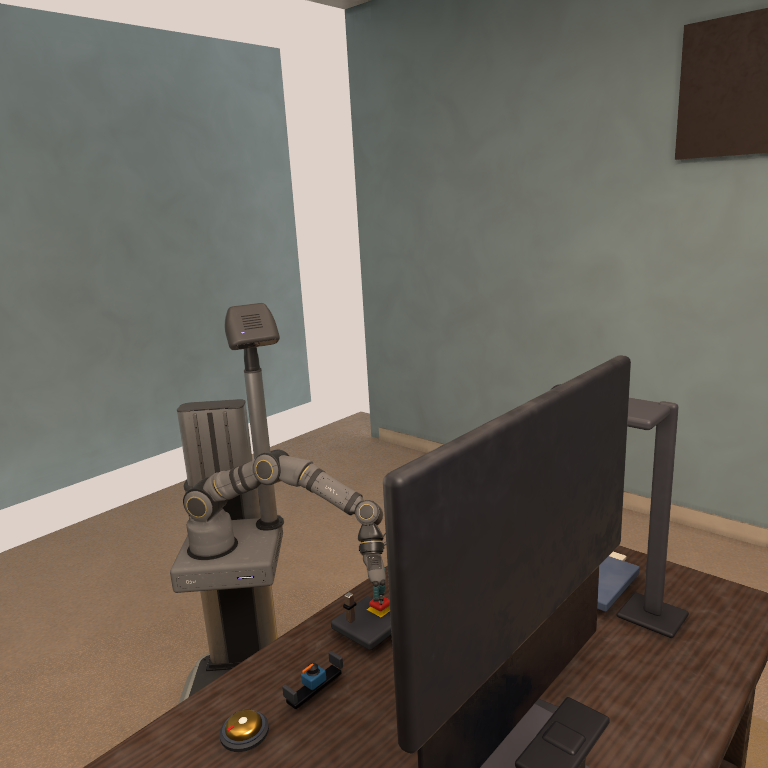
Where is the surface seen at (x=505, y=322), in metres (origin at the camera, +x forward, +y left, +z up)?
(3.973, -0.752, 0.381)

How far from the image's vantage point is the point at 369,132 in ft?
14.20

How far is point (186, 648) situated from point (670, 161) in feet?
10.40

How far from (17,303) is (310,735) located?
3673 millimetres

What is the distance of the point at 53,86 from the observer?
3998mm

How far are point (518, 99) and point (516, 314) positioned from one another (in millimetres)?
1208

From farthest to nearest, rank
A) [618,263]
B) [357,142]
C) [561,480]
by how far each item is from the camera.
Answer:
1. [357,142]
2. [618,263]
3. [561,480]

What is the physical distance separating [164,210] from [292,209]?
47.42 inches

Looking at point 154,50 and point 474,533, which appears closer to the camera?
point 474,533

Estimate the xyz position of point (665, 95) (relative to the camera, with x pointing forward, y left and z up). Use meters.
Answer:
(3.066, -1.345, 1.379)

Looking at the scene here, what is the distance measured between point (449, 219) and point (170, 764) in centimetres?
342.8

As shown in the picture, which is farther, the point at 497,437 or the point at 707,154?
the point at 707,154

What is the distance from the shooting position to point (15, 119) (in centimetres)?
387.1

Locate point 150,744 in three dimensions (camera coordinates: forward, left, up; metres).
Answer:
(1.317, 0.479, -0.740)

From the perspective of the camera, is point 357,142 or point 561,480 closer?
point 561,480

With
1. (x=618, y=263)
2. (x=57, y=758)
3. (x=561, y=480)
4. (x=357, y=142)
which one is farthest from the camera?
(x=357, y=142)

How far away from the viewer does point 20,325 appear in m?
4.06

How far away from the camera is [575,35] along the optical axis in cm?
327.7

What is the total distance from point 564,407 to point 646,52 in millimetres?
2842

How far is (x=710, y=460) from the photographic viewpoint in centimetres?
334.0

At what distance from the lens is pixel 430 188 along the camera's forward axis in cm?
410.6

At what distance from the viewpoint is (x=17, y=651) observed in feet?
9.12

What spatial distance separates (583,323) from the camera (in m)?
3.63
